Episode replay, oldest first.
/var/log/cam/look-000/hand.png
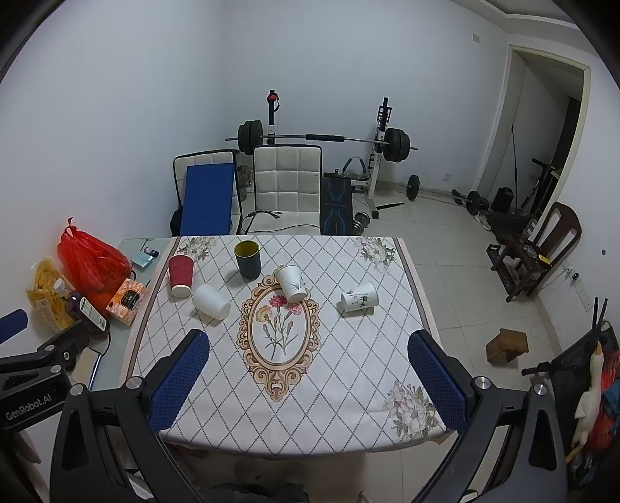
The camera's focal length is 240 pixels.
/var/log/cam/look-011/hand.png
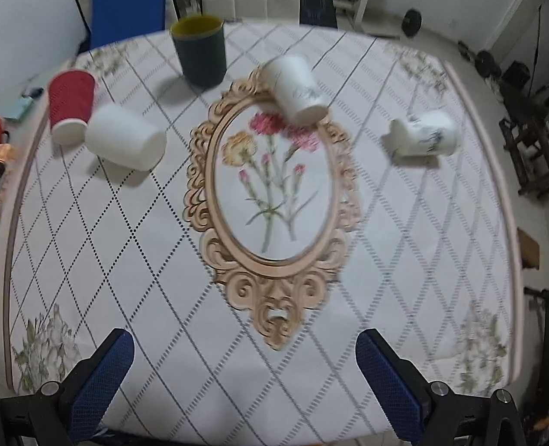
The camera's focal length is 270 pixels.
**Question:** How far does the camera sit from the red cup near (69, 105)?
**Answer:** Approx. 286 mm

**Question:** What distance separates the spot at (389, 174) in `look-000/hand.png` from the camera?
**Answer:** Approx. 2560 mm

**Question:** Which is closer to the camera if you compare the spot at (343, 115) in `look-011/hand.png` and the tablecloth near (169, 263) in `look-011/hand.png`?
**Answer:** The tablecloth near (169, 263) in `look-011/hand.png`

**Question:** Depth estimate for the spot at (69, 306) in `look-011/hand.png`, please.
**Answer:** Approx. 254 mm

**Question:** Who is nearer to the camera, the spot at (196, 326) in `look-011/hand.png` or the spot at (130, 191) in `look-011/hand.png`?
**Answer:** The spot at (196, 326) in `look-011/hand.png`

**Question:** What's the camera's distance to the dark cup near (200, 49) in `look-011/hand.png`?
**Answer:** Approx. 302 mm

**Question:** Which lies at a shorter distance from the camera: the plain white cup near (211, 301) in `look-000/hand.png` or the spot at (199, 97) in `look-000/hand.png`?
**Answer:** The plain white cup near (211, 301) in `look-000/hand.png`

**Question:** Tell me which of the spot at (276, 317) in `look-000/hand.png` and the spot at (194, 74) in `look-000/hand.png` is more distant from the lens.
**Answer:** The spot at (194, 74) in `look-000/hand.png`

